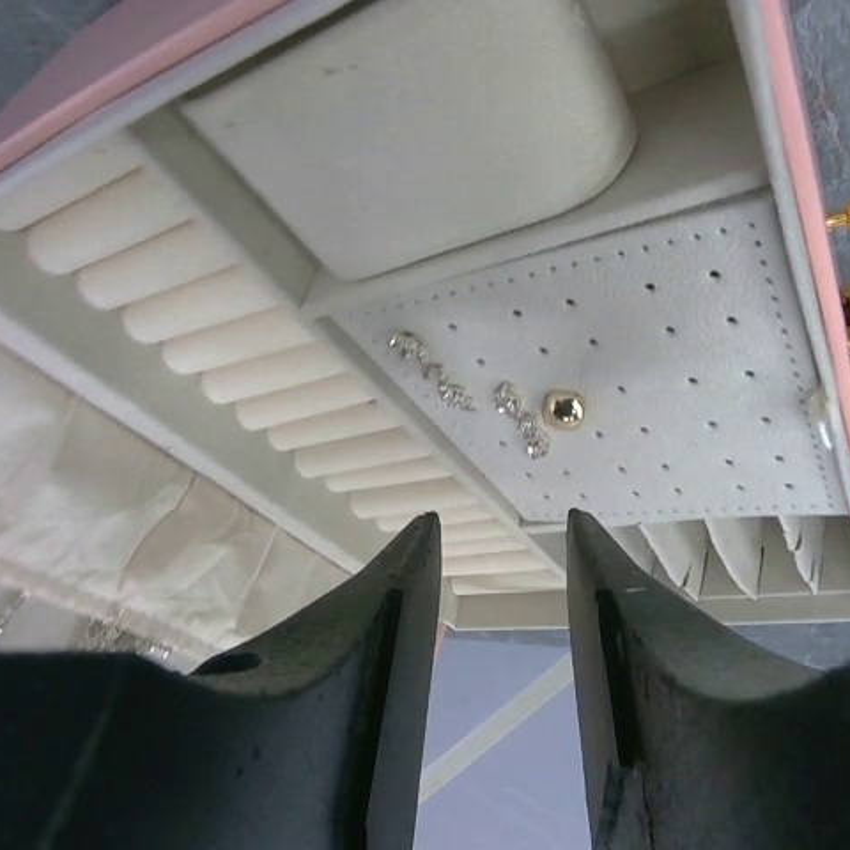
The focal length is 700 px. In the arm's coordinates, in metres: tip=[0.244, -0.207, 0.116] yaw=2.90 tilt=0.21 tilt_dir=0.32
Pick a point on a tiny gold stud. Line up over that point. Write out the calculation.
Tiny gold stud: pixel (847, 216)
Going straight down, the gripper lands at: (526, 395)
Error right in the image ≈ 0.071 m
Error up in the image ≈ 0.020 m
Image right, in the arm's axes = (cos(yaw), sin(yaw)) = (cos(2.90), sin(2.90)) = (-0.971, 0.239)
Image up, in the arm's axes = (-sin(yaw), cos(yaw)) = (-0.239, -0.971)
Move = error right · image right + error up · image up = 0.071 · (-0.971, 0.239) + 0.020 · (-0.239, -0.971) = (-0.074, -0.002) m
Target = tip + move = (0.244, -0.207) + (-0.074, -0.002) = (0.170, -0.209) m
Length of the move = √((-0.074)² + (-0.002)²) = 0.074 m
Lined up before the move (within 0.02 m)? 0.074 ≥ 0.02, so no
